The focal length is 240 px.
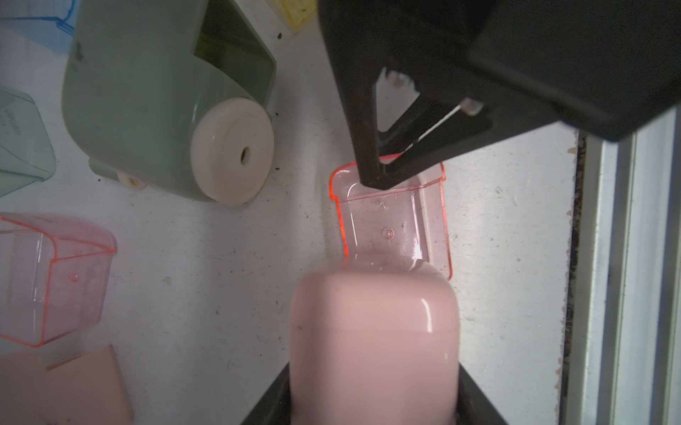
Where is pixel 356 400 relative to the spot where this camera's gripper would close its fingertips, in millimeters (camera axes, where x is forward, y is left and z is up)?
(-26, 2, 4)

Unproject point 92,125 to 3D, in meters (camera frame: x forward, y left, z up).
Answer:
(0.100, 0.113, 0.040)

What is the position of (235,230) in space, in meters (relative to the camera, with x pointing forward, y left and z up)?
(0.152, 0.081, -0.002)

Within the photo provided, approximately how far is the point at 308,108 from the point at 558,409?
0.754 ft

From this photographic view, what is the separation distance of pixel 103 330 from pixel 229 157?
155mm

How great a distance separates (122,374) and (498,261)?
25.4 cm

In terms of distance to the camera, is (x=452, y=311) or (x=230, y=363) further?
(x=230, y=363)

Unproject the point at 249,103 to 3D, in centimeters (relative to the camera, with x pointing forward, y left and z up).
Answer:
(11.2, 5.3, 5.5)

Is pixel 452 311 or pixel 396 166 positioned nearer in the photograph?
pixel 452 311

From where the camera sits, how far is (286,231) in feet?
0.492

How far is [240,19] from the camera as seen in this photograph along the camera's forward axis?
0.108 m

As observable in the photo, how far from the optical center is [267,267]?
15.1 cm

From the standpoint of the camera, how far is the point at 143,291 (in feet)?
0.516

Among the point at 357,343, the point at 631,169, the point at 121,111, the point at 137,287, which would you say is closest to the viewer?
the point at 357,343

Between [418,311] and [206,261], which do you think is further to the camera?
[206,261]

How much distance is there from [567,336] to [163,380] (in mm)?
258

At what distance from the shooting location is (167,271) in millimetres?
156

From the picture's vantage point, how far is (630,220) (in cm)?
13.7

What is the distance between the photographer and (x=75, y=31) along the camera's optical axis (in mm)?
95

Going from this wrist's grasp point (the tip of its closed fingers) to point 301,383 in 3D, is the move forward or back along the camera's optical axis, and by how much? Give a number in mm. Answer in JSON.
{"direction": "back", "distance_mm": 23}

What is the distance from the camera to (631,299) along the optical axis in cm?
13.8

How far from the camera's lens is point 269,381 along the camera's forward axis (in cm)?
15.3

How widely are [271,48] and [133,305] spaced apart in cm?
18.1

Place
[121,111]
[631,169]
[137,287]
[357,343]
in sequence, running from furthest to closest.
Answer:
[137,287]
[631,169]
[121,111]
[357,343]

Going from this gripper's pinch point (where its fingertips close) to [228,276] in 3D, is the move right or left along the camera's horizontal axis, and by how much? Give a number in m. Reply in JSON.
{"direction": "left", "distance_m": 0.086}

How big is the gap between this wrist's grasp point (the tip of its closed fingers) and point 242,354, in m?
0.101

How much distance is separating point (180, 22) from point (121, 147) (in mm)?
55
